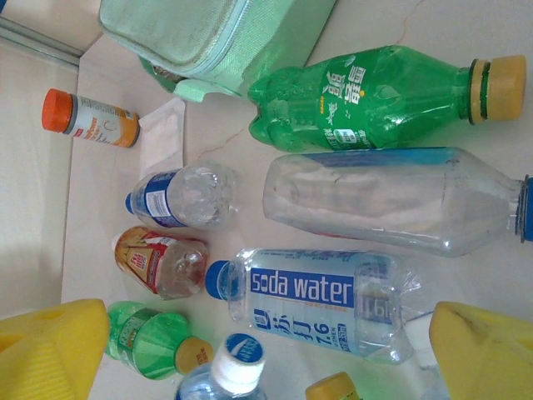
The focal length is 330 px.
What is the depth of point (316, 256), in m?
0.193
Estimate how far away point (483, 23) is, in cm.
19.2
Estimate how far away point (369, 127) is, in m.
0.178
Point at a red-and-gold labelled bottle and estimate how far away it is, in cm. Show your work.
Location: (157, 262)
Edges: (152, 291), (167, 232)
Apparent span = √((167 - 152)² + (291 - 232)²) = 61 px
Actual span ≈ 5.5 cm
Depth = focal length · actual span / apparent span = 330 · 5.5 / 61 = 29.8 cm
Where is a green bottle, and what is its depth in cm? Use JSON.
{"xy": [367, 96], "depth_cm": 17.3}
